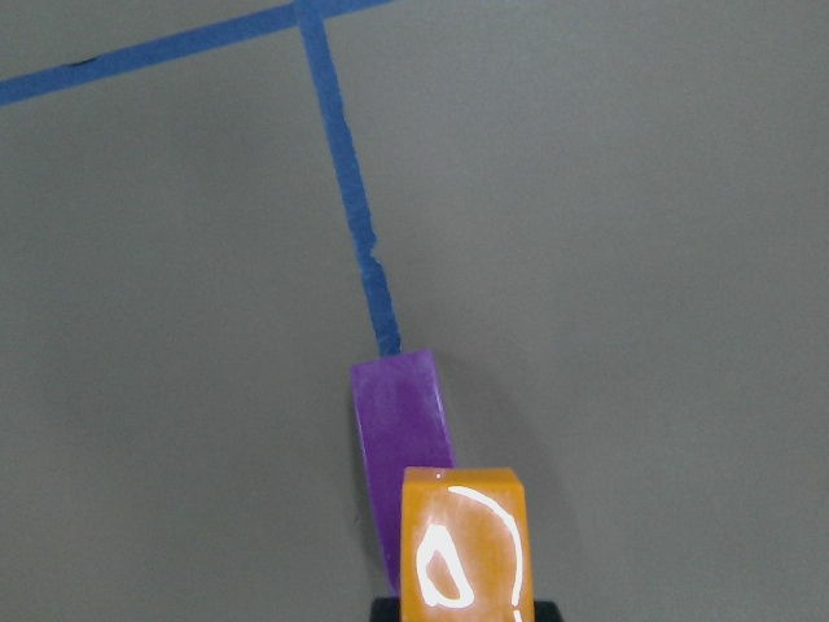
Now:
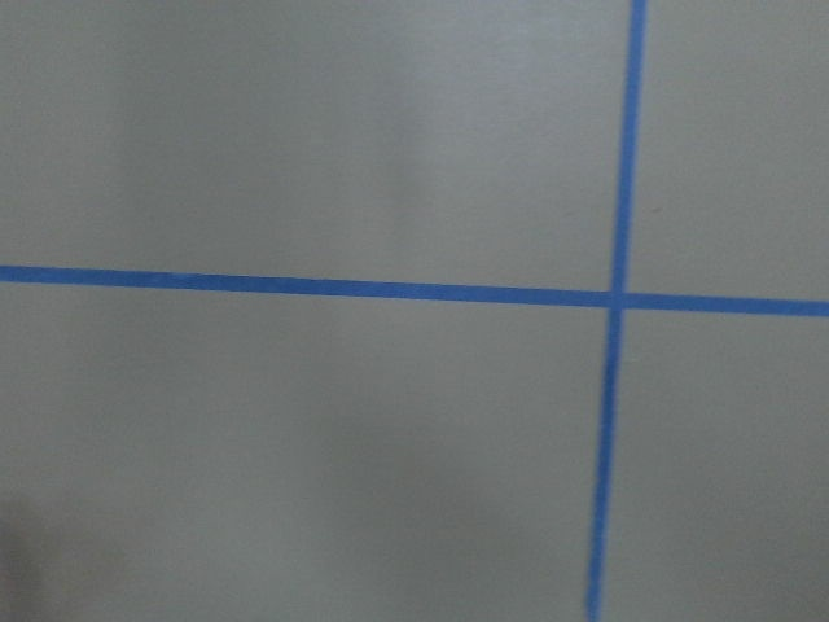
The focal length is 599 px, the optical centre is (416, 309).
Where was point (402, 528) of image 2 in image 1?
out of view
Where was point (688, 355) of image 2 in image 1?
out of view
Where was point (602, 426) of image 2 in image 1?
out of view
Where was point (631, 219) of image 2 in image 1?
out of view
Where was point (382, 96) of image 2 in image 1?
out of view
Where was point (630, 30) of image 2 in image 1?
out of view
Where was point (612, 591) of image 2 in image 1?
out of view
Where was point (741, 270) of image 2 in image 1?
out of view
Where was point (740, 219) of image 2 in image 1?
out of view
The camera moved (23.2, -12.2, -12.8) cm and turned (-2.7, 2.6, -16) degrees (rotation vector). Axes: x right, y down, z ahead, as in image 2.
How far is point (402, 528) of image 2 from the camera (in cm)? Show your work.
In image 1: out of view, so can't triangulate
Estimated depth ≈ 37.4 cm
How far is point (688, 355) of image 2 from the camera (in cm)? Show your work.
In image 1: out of view, so can't triangulate
Estimated depth ≈ 37.7 cm
